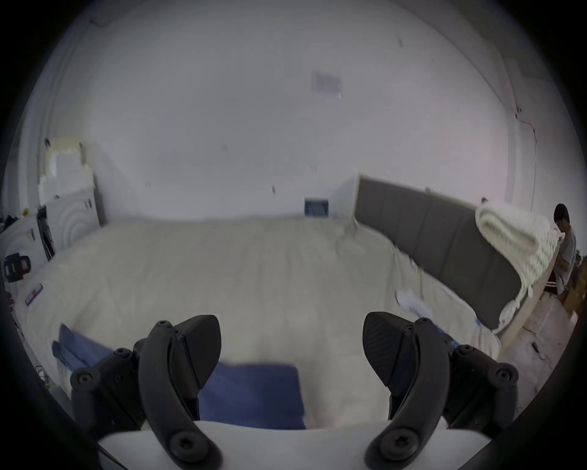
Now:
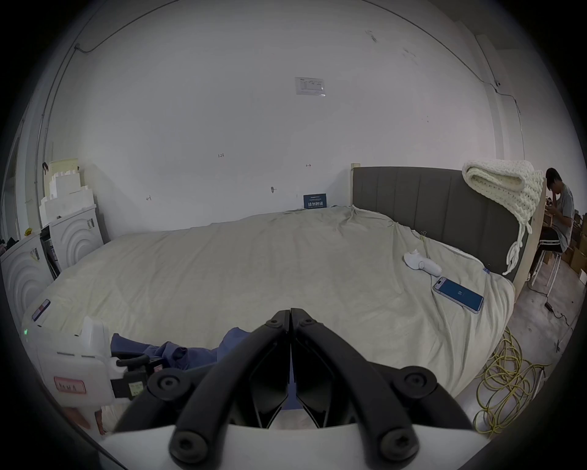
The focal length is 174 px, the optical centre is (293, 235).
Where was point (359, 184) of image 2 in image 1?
[364, 198]
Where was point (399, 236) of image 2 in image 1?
[396, 266]
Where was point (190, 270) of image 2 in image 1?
[177, 277]
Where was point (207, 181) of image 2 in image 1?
[207, 174]
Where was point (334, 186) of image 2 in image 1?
[338, 193]
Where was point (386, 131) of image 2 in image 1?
[401, 144]
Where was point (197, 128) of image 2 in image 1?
[202, 117]
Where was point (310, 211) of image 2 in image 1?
[309, 219]
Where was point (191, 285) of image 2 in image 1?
[176, 295]
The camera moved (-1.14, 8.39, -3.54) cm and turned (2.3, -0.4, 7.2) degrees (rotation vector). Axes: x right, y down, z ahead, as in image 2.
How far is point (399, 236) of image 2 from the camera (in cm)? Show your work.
Match in image 1: (396, 266)
Lens distortion: too large to triangulate
Depth by eye: about 60.6 cm
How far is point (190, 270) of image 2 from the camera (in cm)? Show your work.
Match in image 1: (177, 277)
Lens distortion: too large to triangulate
Depth by eye: about 51.3 cm
